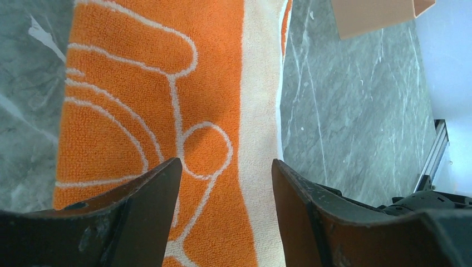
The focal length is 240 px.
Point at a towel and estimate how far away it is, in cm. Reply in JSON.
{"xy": [174, 63], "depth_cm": 16.7}
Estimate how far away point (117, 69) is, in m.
0.14
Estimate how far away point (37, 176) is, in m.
0.14
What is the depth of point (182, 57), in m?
0.17
